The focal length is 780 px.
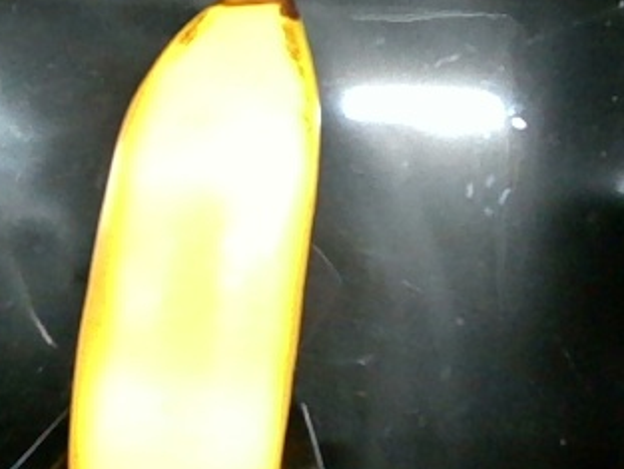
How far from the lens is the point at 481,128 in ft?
0.544

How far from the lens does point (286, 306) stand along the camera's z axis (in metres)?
0.129

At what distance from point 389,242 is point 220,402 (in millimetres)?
57

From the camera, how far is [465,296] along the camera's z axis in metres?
0.167

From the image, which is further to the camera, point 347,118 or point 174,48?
point 347,118

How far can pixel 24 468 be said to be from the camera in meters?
0.130

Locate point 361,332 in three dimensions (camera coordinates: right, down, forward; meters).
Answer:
(0.010, 0.020, 0.164)

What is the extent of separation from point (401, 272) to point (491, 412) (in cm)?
3.5

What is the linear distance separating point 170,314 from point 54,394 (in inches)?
1.92

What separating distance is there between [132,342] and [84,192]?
4.5cm

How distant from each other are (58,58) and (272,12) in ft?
0.159

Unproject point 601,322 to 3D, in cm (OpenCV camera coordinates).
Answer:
(6.1, 1.8, 17.2)

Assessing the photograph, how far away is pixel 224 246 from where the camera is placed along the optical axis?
0.124 meters

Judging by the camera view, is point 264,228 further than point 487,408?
No

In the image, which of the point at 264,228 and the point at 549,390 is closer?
the point at 264,228

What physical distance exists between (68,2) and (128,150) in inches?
1.81

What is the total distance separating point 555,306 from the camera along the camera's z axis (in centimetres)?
17.0

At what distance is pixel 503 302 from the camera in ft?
0.553

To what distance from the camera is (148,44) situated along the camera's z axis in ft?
0.506

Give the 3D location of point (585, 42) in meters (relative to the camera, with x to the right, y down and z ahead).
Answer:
(0.058, -0.041, 0.168)

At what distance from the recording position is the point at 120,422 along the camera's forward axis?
12.1cm
